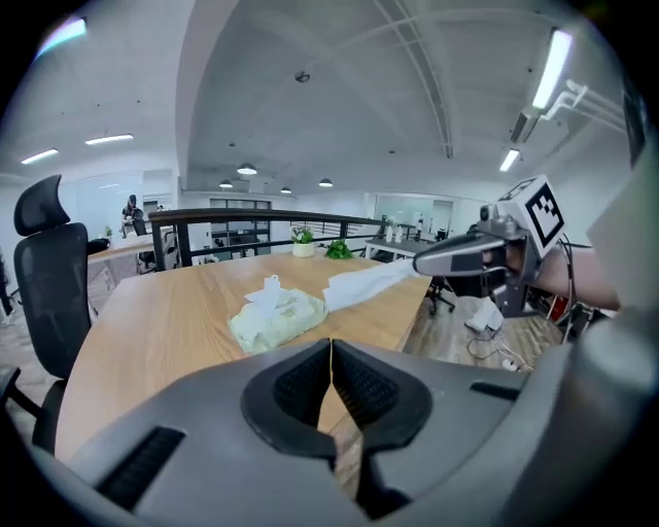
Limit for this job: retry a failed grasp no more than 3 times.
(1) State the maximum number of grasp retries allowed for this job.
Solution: A failed grasp may be retried at most 3 times.
(2) Ranking the surface at x=257, y=141 and the pack at x=276, y=313 by distance from the camera, which comes out farther?
Solution: the surface at x=257, y=141
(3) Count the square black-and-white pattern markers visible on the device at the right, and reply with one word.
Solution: One
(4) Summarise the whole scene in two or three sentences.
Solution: A gripper is facing a wooden table in a bright, open office. A soft pack of tissues lies on the table, with a white sheet being held by another gripper on the right. A black office chair stands to the left, and there are ceiling lights and more furniture in the background.
(5) What depth does the camera see the surface at x=401, y=216 at? Answer in meters.
Solution: 5.27 m
(6) Camera distance of the surface at x=239, y=134? Answer in meters.
Solution: 3.10 m
(7) ok so the surface at x=234, y=239 and the surface at x=314, y=259, which one is further away from the camera in this shot
Solution: the surface at x=234, y=239
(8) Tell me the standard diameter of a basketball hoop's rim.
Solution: A standard basketball rim is about 46 cm (18 inches) in inside diameter.
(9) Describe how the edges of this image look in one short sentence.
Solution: The wide-angle lens bends the scene, and the corners of the image are black.
